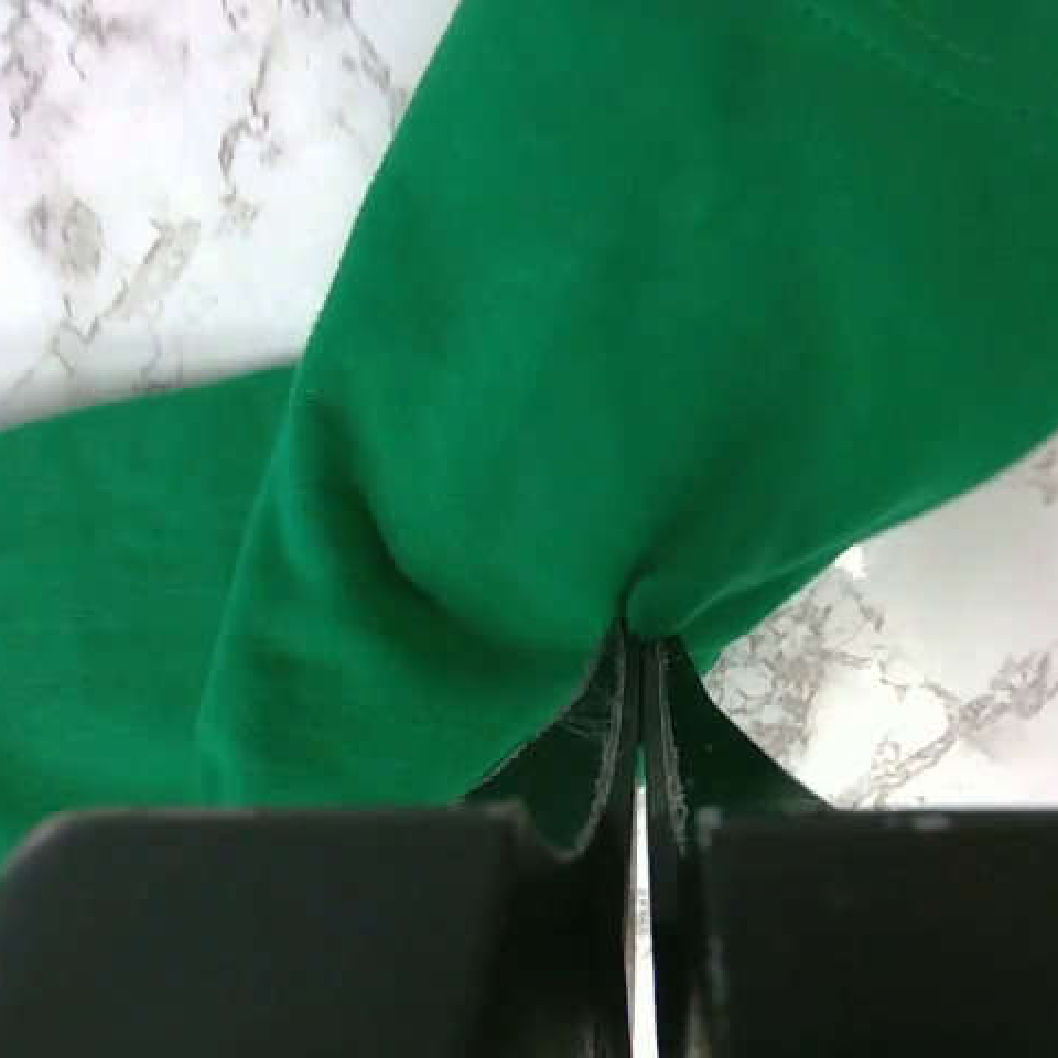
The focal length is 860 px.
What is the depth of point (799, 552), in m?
0.154
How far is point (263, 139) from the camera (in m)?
0.140
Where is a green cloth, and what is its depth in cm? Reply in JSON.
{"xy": [715, 285], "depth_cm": 14.1}
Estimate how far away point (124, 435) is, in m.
0.157
